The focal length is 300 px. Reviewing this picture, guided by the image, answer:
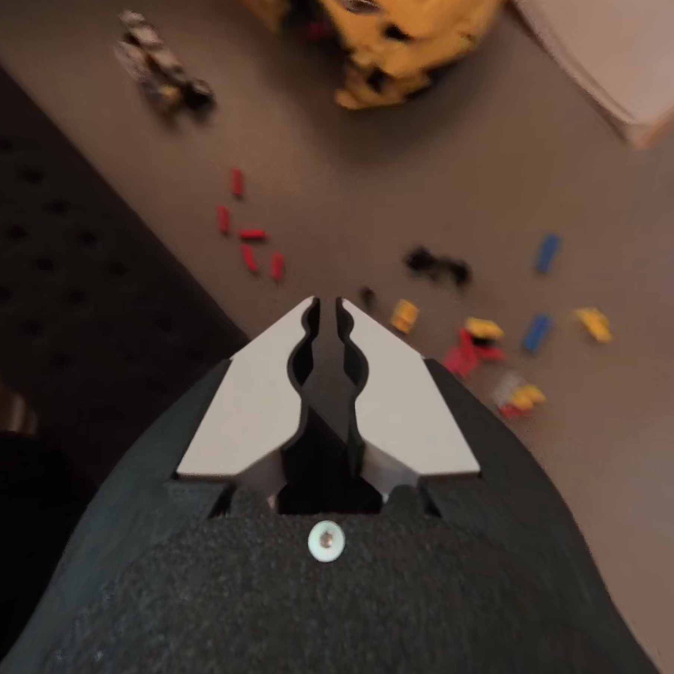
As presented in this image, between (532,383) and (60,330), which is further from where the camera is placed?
(532,383)

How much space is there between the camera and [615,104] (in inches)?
7.45

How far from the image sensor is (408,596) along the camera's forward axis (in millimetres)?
44

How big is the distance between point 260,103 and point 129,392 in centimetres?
18.2

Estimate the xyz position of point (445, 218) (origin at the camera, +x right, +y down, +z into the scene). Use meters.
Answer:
(0.067, -0.074, 0.186)

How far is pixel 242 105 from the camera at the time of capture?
18.0 cm

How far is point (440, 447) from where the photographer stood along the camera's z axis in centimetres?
7.0

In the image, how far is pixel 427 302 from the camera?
0.185 meters

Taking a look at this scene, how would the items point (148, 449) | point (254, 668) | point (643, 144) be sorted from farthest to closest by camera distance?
point (643, 144)
point (148, 449)
point (254, 668)

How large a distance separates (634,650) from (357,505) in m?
0.140

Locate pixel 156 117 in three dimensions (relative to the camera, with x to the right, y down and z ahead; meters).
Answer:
(-0.108, -0.132, 0.177)

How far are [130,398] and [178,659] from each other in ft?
0.462

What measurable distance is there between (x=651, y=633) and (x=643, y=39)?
370 millimetres

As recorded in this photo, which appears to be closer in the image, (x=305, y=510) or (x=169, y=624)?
(x=169, y=624)

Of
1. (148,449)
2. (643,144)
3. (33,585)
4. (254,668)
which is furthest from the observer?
(643,144)

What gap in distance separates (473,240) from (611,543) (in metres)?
0.205

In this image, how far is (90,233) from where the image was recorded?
155 millimetres

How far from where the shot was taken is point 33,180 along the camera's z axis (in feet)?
0.503

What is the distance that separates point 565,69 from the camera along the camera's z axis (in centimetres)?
18.8

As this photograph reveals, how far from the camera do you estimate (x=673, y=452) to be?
19.3cm

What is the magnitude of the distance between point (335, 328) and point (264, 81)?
0.157 metres

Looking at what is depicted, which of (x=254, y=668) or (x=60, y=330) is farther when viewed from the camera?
(x=60, y=330)

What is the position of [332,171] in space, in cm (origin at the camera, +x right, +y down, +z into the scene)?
(-0.3, -10.2, 18.2)
